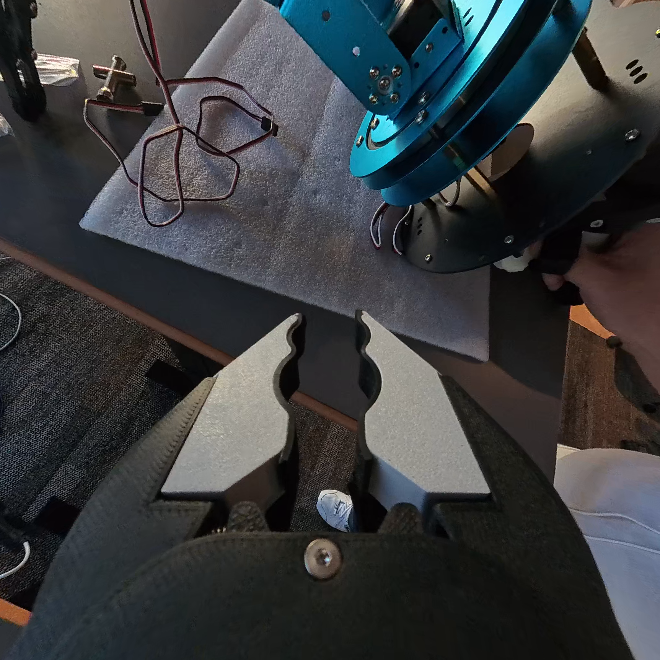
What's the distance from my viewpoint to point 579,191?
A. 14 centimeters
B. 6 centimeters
A. 14 centimeters
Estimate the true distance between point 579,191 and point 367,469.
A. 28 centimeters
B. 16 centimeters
B. 16 centimeters
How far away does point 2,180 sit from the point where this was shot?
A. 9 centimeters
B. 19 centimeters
B. 19 centimeters
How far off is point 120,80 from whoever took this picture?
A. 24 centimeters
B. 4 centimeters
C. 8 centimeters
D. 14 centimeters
A. 24 centimeters
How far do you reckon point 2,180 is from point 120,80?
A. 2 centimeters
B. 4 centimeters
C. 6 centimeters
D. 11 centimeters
D. 11 centimeters
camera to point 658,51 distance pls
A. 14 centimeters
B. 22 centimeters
A. 14 centimeters
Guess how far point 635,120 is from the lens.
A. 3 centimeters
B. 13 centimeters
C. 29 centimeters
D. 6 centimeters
B. 13 centimeters
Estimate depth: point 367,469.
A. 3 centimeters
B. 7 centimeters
B. 7 centimeters
